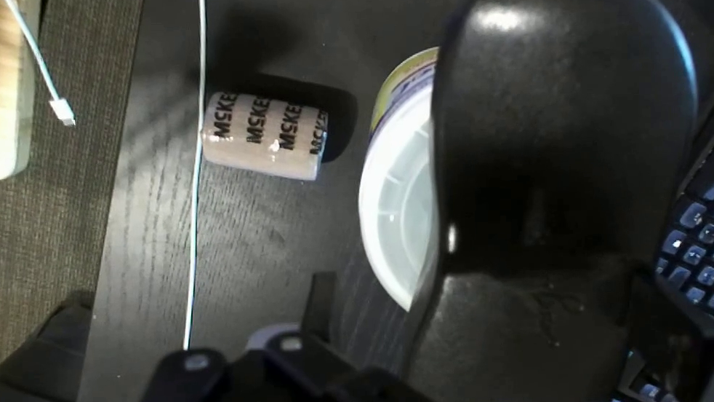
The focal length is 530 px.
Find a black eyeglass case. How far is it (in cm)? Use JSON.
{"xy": [558, 121], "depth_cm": 14.1}
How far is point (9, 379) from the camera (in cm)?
104.6
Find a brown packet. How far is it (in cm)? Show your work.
Position in the image: (267, 135)
Opposite edges: (205, 124), (324, 146)
Span in pixels = sqrt((324 - 205)**2 + (146 - 124)**2) = 121 px
True span ~ 7.9 cm
Depth = focal length * true span / span in pixels = 530 * 7.9 / 121 = 34.6 cm
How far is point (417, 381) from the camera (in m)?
0.18
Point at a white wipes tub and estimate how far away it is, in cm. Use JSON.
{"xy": [394, 195], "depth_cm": 18.9}
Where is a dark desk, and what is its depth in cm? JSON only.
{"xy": [267, 246], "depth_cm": 43.6}
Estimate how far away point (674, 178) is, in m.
0.15
